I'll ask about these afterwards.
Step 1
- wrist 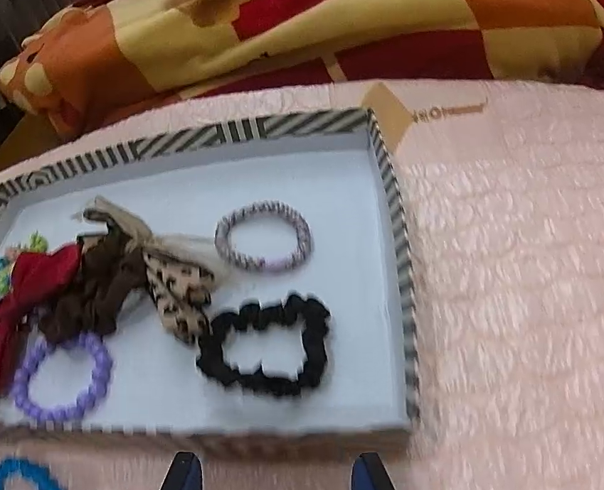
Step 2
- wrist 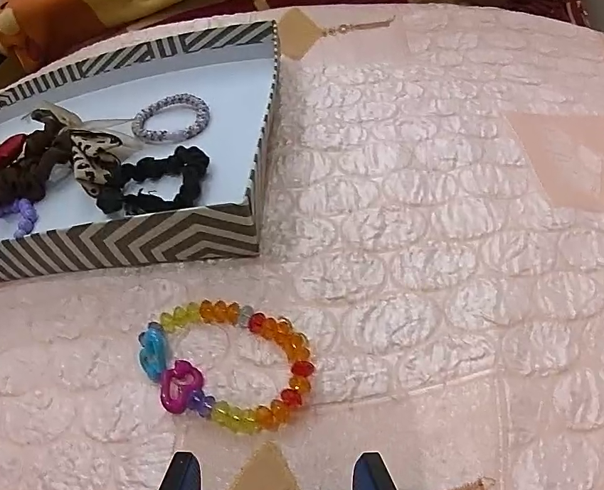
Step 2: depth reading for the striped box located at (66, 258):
212 millimetres
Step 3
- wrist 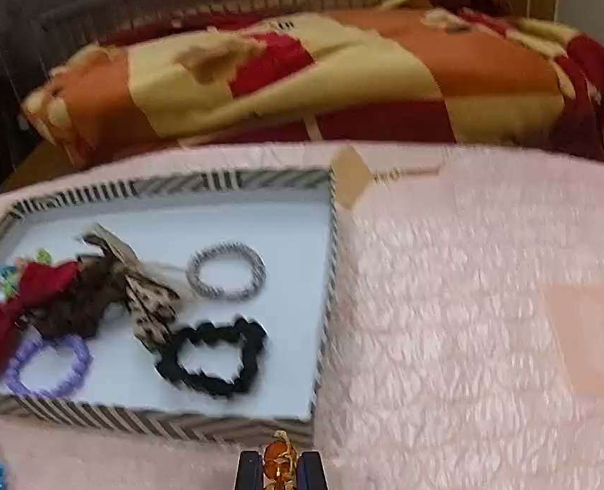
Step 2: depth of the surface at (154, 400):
172 millimetres
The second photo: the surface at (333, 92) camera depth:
315 millimetres
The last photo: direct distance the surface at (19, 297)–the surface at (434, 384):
305 millimetres
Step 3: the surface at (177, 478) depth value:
204 millimetres
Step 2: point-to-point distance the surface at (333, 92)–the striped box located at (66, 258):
215 millimetres
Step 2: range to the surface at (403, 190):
240 millimetres
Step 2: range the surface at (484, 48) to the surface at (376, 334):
308 millimetres
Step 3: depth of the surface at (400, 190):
390 millimetres
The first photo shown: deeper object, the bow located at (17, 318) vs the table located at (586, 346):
the bow
